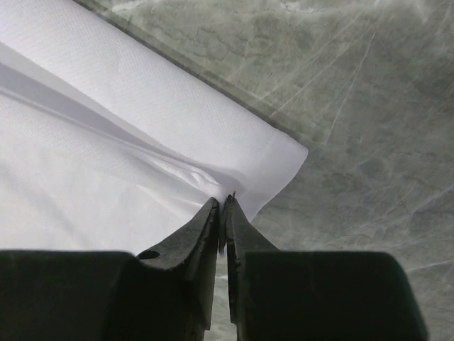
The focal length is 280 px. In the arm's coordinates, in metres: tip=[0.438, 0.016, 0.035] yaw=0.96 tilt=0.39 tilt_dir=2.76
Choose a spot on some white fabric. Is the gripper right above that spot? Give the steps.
White fabric: pixel (118, 143)
Where the gripper would land: (228, 178)
Gap right in the picture ≈ -0.065 m
Gap up in the picture ≈ 0.022 m
Picture right, in the arm's axes = (cos(yaw), sin(yaw)) = (cos(0.96), sin(0.96)) = (0.574, 0.819)
Picture up, in the arm's axes = (-sin(yaw), cos(yaw)) = (-0.819, 0.574)
Move = gap right · picture right + gap up · picture up = -0.065 · (0.574, 0.819) + 0.022 · (-0.819, 0.574) = (-0.055, -0.041) m
Target = tip + move = (0.438, 0.016) + (-0.055, -0.041) = (0.383, -0.025) m
Distance to move = √((-0.055)² + (-0.041)²) = 0.069 m
Lined up (within 0.02 m)? 0.069 ≥ 0.02, so no
